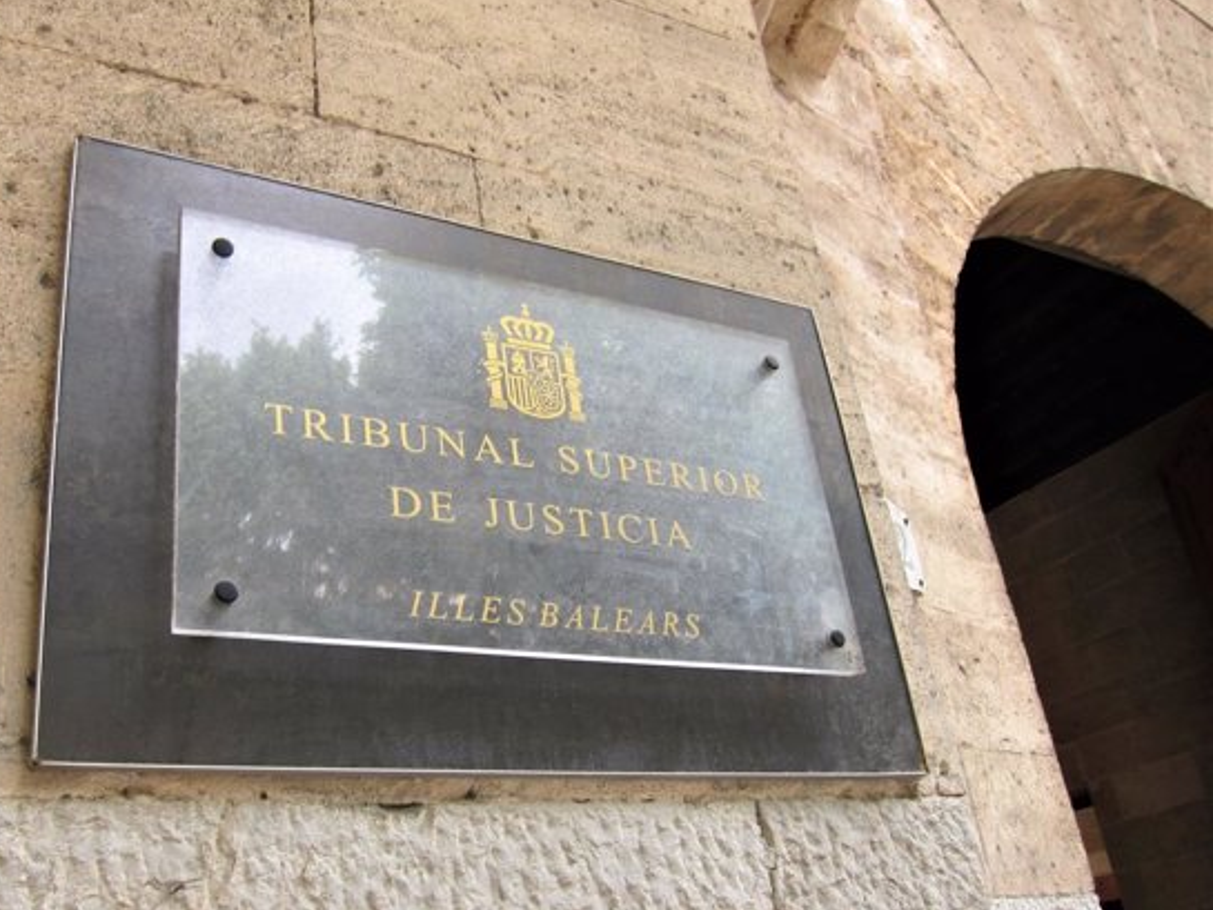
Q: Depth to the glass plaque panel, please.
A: 1.57 meters, roughly.
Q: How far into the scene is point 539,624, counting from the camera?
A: 1.52 meters from the camera.
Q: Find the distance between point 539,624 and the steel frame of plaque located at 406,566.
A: Straight line: 0.12 meters.
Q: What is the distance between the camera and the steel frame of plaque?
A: That's 1.48 meters.
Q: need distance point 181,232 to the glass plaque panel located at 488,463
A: ~0.31 meters
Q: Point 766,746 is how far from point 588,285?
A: About 0.46 meters.
